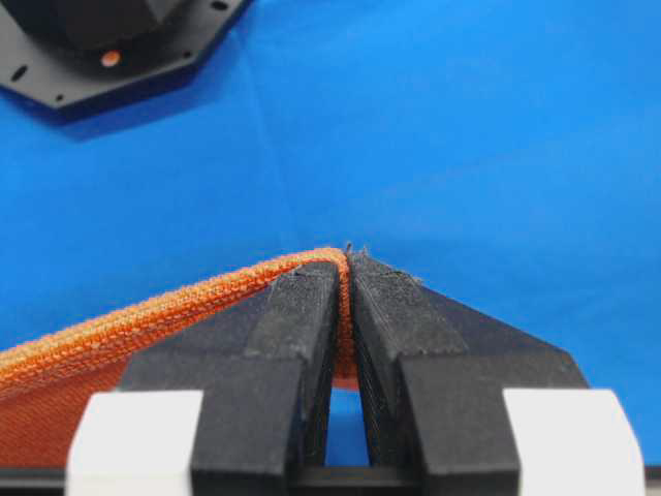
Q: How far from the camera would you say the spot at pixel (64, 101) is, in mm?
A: 389 millimeters
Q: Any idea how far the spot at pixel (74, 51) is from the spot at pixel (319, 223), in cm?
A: 20.0 centimeters
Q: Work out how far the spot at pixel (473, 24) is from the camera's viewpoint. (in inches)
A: 15.0 inches
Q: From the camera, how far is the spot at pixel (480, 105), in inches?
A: 13.9 inches
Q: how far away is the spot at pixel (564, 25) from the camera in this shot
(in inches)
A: 14.5 inches
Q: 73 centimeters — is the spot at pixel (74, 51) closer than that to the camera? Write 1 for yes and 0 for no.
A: 1
